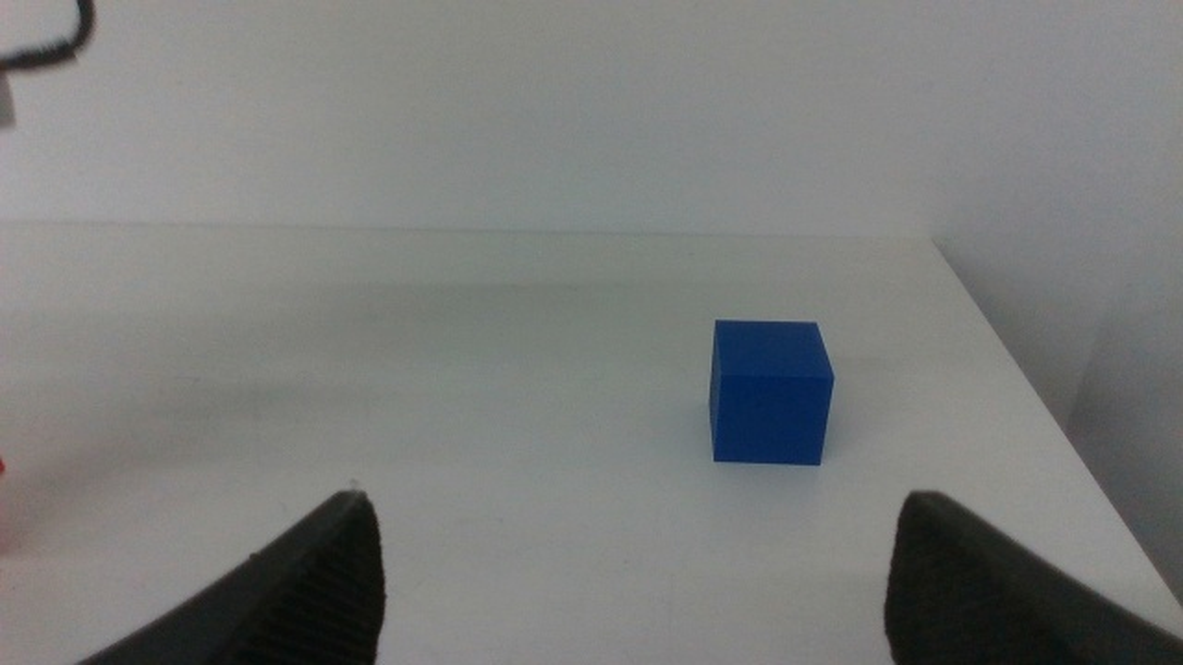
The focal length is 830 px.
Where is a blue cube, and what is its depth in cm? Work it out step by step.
Pixel: (769, 361)
Edges: (769, 463), (773, 323)
Size in the image = √((773 - 769)² + (463 - 323)²) = 140 px
Physical size ≈ 6.6 cm
Depth = focal length × physical size / size in the image = 830 × 6.6 / 140 = 39.1 cm
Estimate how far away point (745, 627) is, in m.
0.317
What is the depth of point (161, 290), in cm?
54.2
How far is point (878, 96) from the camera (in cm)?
58.3
